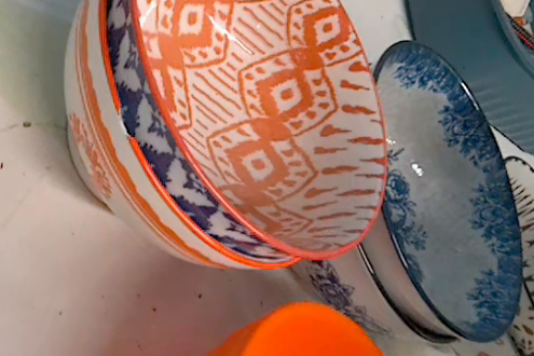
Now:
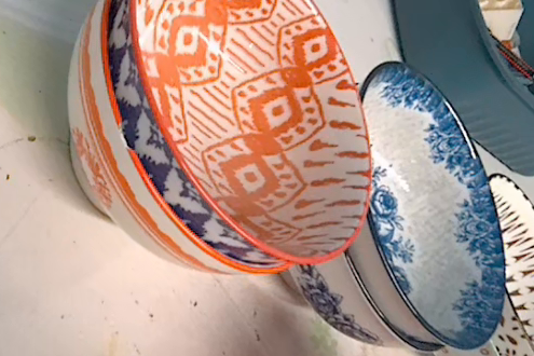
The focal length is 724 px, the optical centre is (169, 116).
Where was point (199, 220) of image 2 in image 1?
[203, 213]
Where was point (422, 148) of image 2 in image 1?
[436, 131]
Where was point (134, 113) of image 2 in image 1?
[134, 99]
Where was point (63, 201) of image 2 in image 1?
[60, 190]
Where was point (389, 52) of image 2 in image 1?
[400, 29]
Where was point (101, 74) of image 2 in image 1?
[100, 57]
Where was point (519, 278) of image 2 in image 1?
out of view
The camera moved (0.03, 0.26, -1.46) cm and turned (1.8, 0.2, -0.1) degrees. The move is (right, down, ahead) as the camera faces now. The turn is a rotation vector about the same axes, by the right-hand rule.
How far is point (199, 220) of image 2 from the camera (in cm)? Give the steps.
In image 1: (203, 213)
Lens distortion: small, but non-square pixels can throw off triangulation
Estimated depth ~ 21.4 cm
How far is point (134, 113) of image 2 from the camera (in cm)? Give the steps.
In image 1: (134, 99)
Lens distortion: small
Corrected for the turn = (134, 99) rotated by (-1.8, -0.2, 0.1) degrees = (131, 122)
Parallax in y = 122 - 113 = 9 px, too small to triangulate
Estimated depth ~ 21.0 cm
